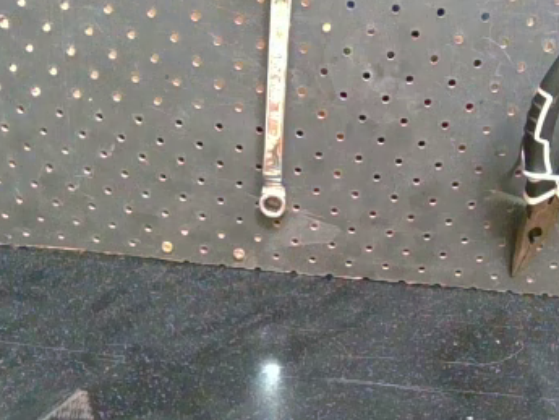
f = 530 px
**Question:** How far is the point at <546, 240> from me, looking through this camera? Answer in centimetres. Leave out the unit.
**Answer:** 34.3

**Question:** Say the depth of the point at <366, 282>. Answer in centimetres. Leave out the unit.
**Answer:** 37.6

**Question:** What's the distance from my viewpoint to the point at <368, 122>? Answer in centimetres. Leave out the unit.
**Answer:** 33.1

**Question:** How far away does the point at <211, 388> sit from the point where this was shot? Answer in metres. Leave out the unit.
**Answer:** 0.293

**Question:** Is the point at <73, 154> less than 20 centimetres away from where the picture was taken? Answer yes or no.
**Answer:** No.

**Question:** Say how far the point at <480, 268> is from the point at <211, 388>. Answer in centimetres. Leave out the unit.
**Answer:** 20.1

